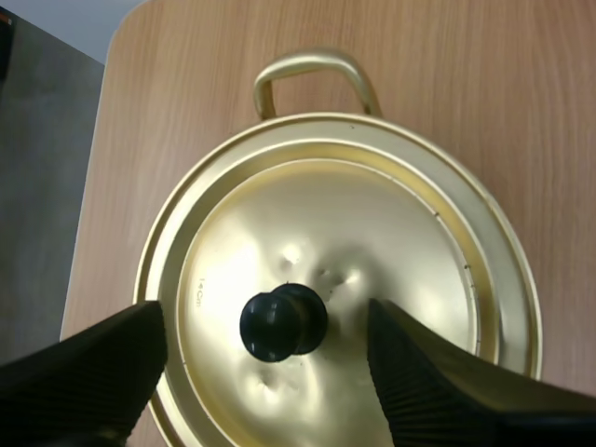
The black knob is approximately 2.3 cm in width.
Relative to the camera, the black knob sits at a depth of 12.0 cm.
The lid is at a depth of 14.7 cm.
